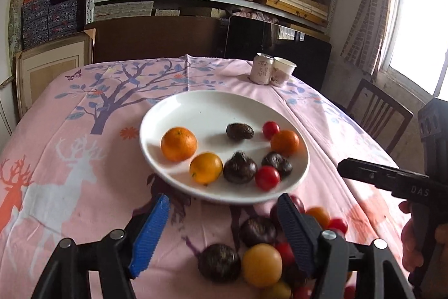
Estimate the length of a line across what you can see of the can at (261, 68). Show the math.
True size ≈ 6.3 cm
Endpoints: (251, 66), (272, 71)
Apparent size = √((272 - 251)² + (71 - 66)²) = 22 px
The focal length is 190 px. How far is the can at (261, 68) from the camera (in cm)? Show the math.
Depth = focal length · true size / apparent size = 190 · 6.3 / 22 = 54.4 cm
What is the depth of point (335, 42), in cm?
129.2
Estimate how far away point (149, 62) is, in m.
0.548
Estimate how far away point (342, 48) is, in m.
1.244
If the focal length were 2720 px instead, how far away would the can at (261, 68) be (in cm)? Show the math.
Depth = focal length · true size / apparent size = 2720 · 6.3 / 22 = 778.9 cm
